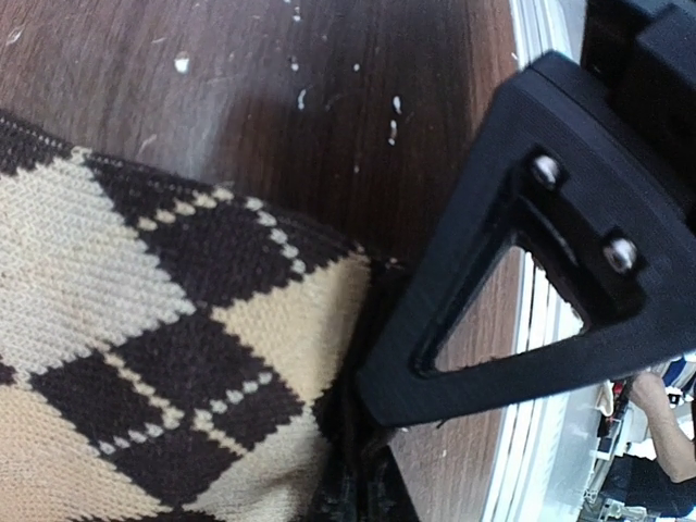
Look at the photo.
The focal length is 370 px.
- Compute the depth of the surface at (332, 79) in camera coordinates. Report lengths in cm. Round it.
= 9
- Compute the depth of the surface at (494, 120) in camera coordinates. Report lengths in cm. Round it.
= 6
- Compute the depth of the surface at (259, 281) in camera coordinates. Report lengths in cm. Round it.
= 6
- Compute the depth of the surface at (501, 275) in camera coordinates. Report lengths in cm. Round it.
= 16
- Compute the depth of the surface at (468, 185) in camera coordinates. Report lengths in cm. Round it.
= 7
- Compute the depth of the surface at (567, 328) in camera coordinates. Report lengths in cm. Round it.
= 23
